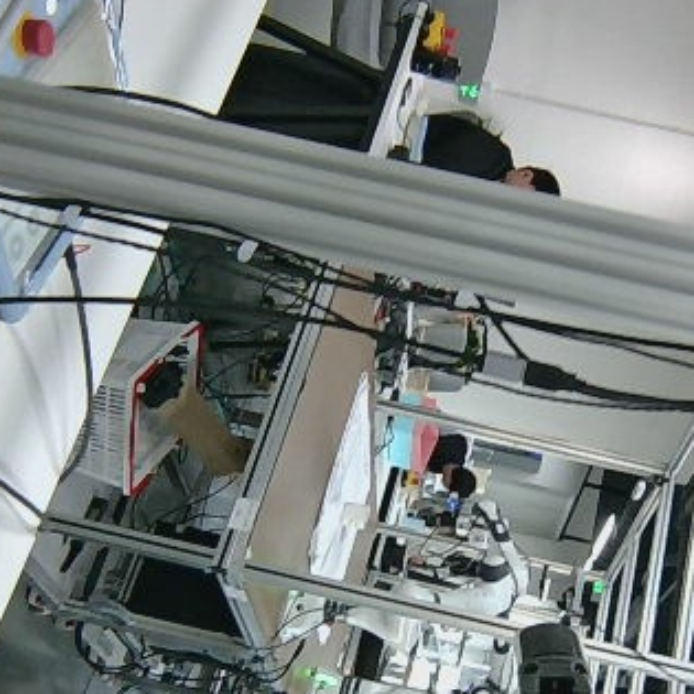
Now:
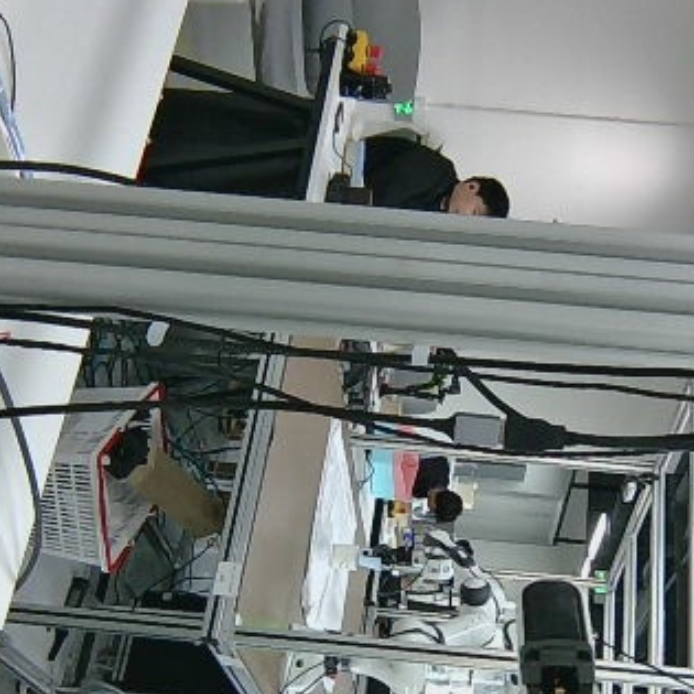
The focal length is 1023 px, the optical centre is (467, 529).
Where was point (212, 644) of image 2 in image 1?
[221, 574]
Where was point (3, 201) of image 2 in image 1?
[130, 124]
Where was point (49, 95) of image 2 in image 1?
[150, 36]
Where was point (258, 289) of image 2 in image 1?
[331, 224]
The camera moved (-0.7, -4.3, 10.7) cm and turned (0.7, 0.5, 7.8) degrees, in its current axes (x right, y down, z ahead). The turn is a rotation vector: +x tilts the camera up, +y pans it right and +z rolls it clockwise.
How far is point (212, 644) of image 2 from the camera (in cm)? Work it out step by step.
In image 1: (221, 574)
Lens distortion: small
Corrected for the turn = (221, 574) rotated by (-0.7, -0.5, -7.8) degrees = (221, 620)
Parallax in y = 620 - 644 = -24 px
Pixels from centre = 620 - 529 = 91 px
Depth = (focal length * move down - pixels from centre * move ahead) / parallax = (1023 * (-4.3) - 91 * 10.7) / (-24) = (-4398.9 - 973.7) / (-24) = -5372.6 / (-24) = 223.9 cm
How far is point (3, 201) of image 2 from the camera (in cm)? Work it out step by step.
In image 1: (130, 124)
Lens distortion: small
Corrected for the turn = (130, 124) rotated by (-0.7, -0.5, -7.8) degrees = (71, 187)
Parallax in x = 71 - 3 = 68 px
Pixels from centre = 71 - 467 = -396 px
Depth = (focal length * move right - pixels from centre * move ahead) / parallax = (1023 * (-0.7) - (-396) * 10.7) / 68 = (-716.1 - (-4237.2)) / 68 = 3521.1 / 68 = 51.8 cm
